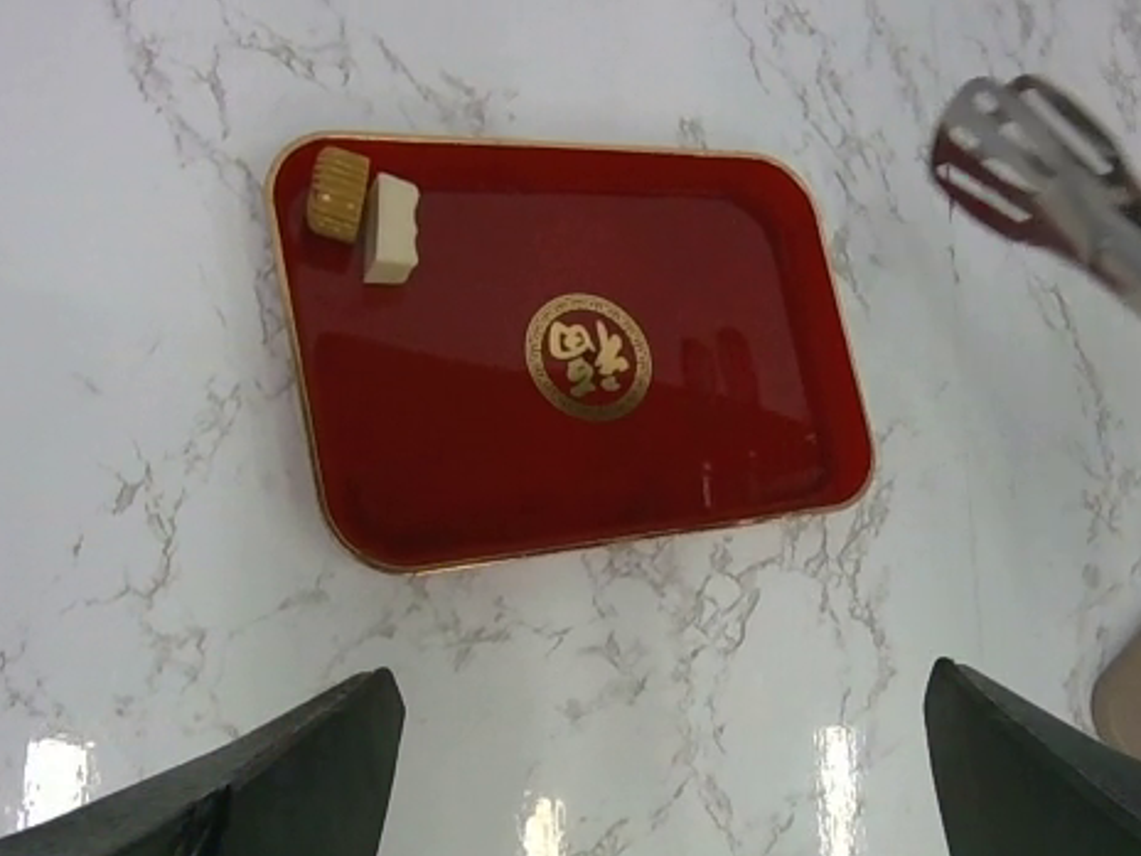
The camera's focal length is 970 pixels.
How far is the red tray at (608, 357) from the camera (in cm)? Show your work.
Physical span ≈ 16.6 cm
Edges: (544, 147), (601, 541)
Apparent span = √((601 - 544)² + (541 - 147)²) = 398 px
Distance = focal length × physical span / apparent span = 970 × 16.6 / 398 = 40.5 cm
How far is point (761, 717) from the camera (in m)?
0.41
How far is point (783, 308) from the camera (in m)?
0.45
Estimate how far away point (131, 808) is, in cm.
9.2
